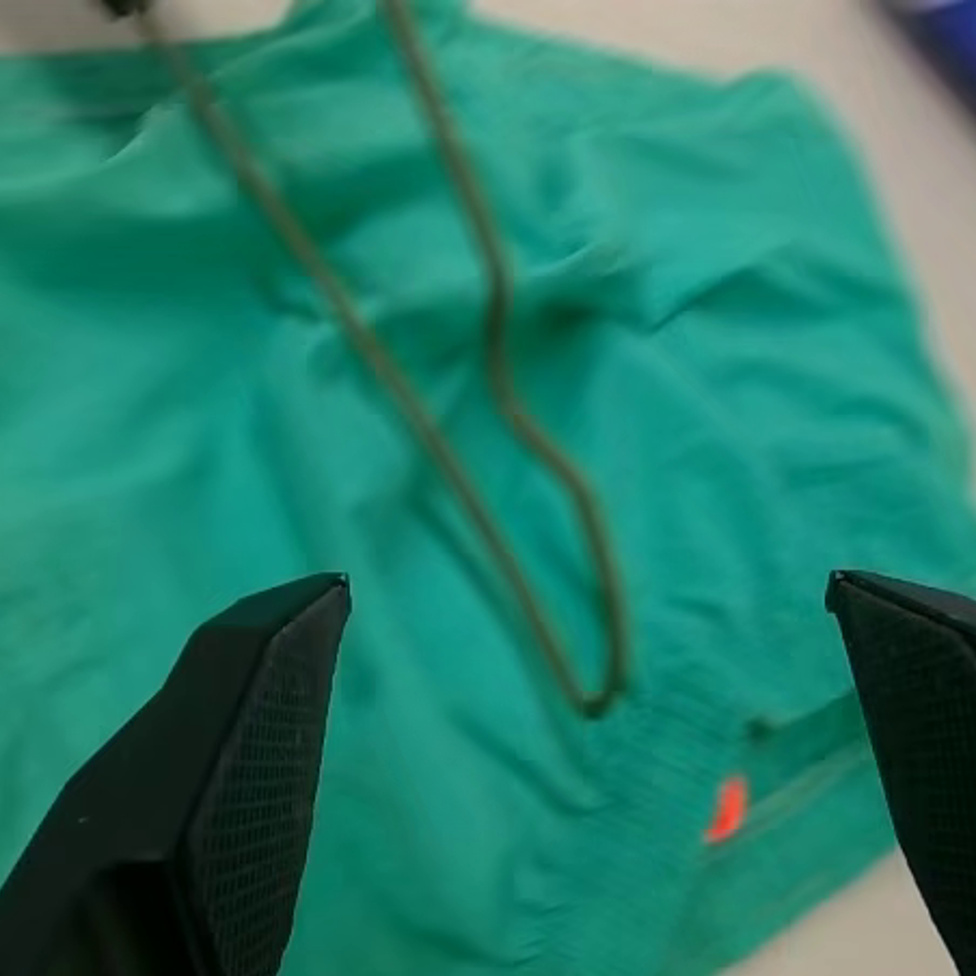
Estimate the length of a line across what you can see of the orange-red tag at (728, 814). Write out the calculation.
True size ≈ 1.7 cm
Opposite edges: (720, 842), (740, 778)
Size in pixels = √((740 − 720)² + (842 − 778)²) = 67 px
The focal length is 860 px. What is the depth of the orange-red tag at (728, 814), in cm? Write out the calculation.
Distance from the camera = focal length × true size ÷ size in pixels = 860 × 1.7 ÷ 67 = 21.8 cm
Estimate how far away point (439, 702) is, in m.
0.202
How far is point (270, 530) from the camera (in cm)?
20.9
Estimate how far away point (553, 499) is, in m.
0.242
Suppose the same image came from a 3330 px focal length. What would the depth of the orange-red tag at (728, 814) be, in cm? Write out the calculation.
Distance from the camera = focal length × true size ÷ size in pixels = 3330 × 1.7 ÷ 67 = 84.5 cm
